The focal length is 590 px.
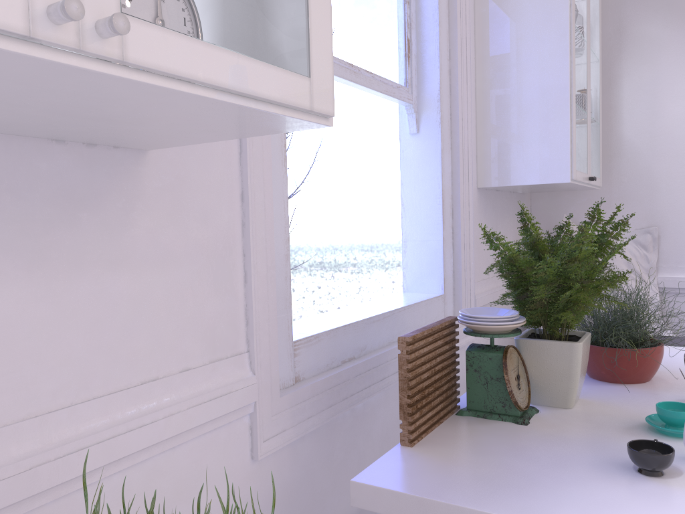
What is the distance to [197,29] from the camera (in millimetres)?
606

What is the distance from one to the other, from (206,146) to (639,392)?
1.29 meters

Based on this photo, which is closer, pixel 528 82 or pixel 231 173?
pixel 231 173

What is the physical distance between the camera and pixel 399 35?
7.39ft

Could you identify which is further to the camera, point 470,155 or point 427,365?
point 470,155

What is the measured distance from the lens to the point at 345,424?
164cm

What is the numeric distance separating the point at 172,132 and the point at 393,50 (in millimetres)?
1543

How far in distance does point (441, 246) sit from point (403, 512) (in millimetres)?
1421

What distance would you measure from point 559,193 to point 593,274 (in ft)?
6.71

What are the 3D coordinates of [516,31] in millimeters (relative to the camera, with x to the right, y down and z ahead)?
(719, -935, 2457)

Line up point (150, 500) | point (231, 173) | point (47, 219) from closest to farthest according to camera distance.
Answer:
point (47, 219) < point (150, 500) < point (231, 173)

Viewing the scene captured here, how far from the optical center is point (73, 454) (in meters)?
0.90

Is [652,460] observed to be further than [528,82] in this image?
No

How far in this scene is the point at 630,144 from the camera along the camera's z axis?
10.2ft

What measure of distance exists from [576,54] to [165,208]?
6.62ft

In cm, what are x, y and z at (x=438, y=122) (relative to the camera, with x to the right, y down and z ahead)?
(38, -53, 232)

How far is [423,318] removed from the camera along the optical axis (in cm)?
218

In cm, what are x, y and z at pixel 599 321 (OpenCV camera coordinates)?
(73, 18, 169)

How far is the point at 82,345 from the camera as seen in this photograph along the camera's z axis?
0.94 m

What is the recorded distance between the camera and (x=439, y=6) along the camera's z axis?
90.5 inches

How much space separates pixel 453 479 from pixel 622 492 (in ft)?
0.94

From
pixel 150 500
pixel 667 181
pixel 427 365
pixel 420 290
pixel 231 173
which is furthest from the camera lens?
pixel 667 181

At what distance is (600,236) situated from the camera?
152 centimetres
